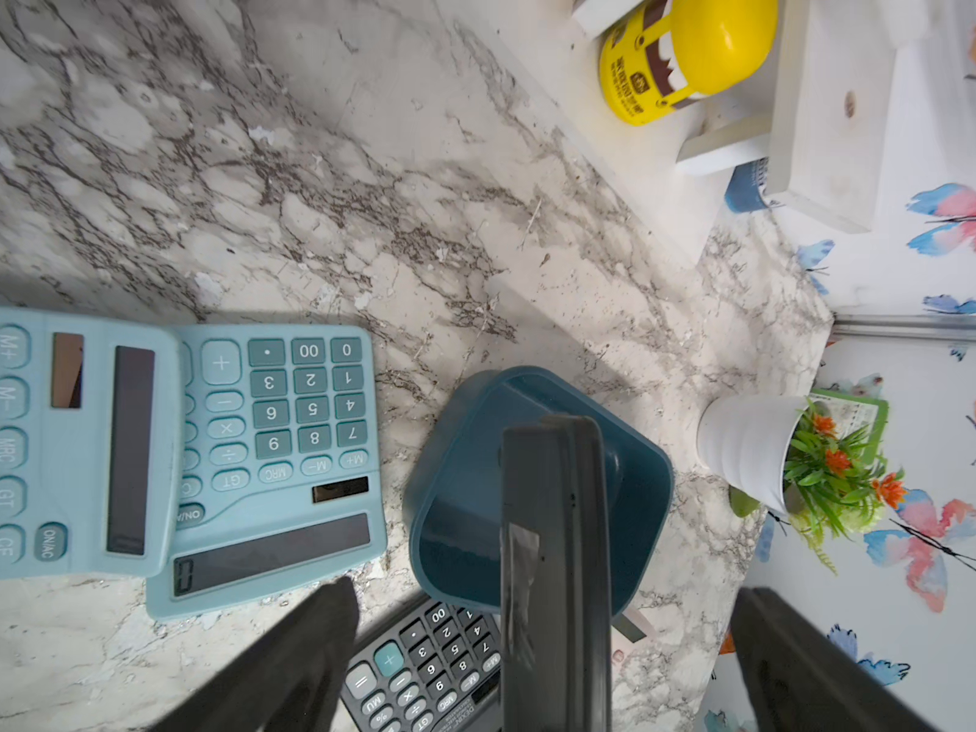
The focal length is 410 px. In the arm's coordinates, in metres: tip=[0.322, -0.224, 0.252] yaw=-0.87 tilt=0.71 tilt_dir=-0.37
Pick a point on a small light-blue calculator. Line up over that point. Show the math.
Small light-blue calculator: pixel (68, 387)
Where the gripper would land: (341, 414)
Error right in the picture ≈ -0.116 m
Error up in the picture ≈ 0.031 m
Picture right, in the arm's axes = (cos(yaw), sin(yaw)) = (cos(-0.87), sin(-0.87)) = (0.645, -0.764)
Picture up, in the arm's axes = (-sin(yaw), cos(yaw)) = (0.764, 0.645)
Move = error right × picture right + error up × picture up = -0.116 × (0.645, -0.764) + 0.031 × (0.764, 0.645) = (-0.051, 0.109) m
Target = tip + move = (0.322, -0.224) + (-0.051, 0.109) = (0.271, -0.115) m
Length of the move = √((-0.051)² + 0.109²) = 0.120 m
Lined up already (within 0.02 m)? 0.120 ≥ 0.02, so no
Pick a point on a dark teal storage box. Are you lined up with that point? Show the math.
Dark teal storage box: pixel (454, 484)
Where the gripper would land: (341, 414)
Error right in the picture ≈ 0.082 m
Error up in the picture ≈ -0.070 m
Picture right, in the arm's axes = (cos(yaw), sin(yaw)) = (cos(-0.87), sin(-0.87)) = (0.645, -0.764)
Picture up, in the arm's axes = (-sin(yaw), cos(yaw)) = (0.764, 0.645)
Move = error right × picture right + error up × picture up = 0.082 × (0.645, -0.764) + (-0.070) × (0.764, 0.645) = (-0.001, -0.108) m
Target = tip + move = (0.322, -0.224) + (-0.001, -0.108) = (0.321, -0.332) m
Length of the move = √((-0.001)² + (-0.108)²) = 0.108 m
Lined up (within 0.02 m)? 0.108 ≥ 0.02, so no
